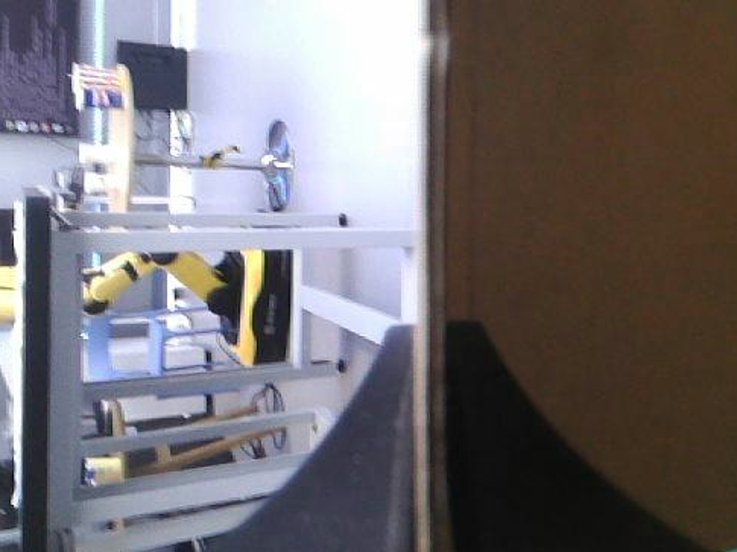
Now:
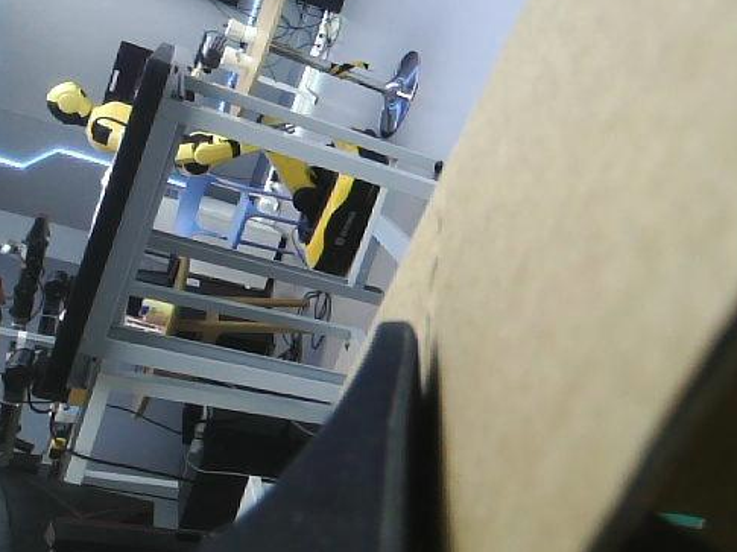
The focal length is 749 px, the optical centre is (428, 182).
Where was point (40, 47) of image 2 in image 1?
out of view
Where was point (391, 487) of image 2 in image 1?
on the gripper
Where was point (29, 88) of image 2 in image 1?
out of view
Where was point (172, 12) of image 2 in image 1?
[14, 164]
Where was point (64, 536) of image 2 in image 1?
out of view
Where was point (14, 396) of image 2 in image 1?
out of view
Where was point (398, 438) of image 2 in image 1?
on the gripper
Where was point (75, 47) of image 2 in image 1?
out of view
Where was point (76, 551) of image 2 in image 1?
out of view
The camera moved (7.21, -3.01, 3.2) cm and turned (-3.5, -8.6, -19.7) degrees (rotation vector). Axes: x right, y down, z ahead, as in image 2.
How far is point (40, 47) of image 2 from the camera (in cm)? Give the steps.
In image 1: out of view, so can't triangulate
Depth by eye ≈ 562.4 cm
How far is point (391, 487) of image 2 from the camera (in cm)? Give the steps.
In image 1: it moves with the camera, so can't triangulate
Depth by eye ≈ 7.3 cm
